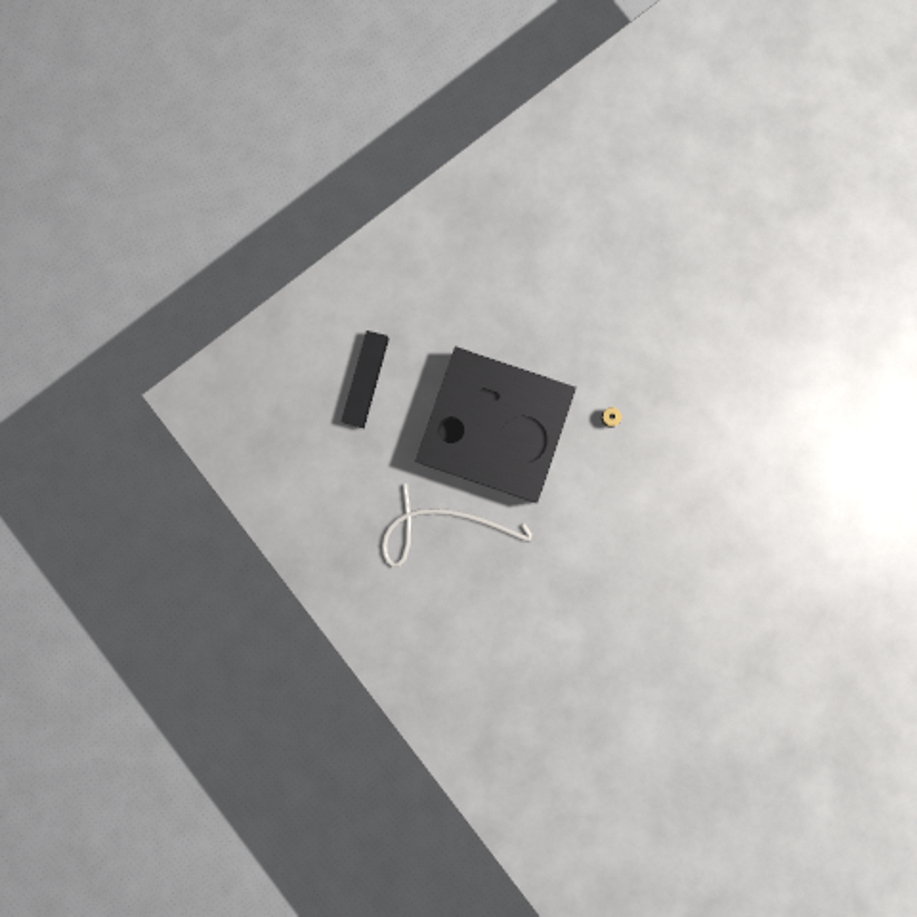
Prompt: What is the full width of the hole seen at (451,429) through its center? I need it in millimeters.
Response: Approx. 28 mm

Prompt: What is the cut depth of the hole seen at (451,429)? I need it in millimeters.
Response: Approx. 27 mm

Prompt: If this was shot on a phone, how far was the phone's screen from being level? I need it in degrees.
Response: Approx. 4 deg

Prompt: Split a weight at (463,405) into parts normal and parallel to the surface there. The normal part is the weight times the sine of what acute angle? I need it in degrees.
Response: Approx. 89 deg

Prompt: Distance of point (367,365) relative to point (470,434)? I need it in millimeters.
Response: Approx. 140 mm

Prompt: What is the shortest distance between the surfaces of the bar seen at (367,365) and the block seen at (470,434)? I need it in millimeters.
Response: Approx. 69 mm

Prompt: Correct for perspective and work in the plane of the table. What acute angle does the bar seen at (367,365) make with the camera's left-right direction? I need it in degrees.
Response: Approx. 75 deg

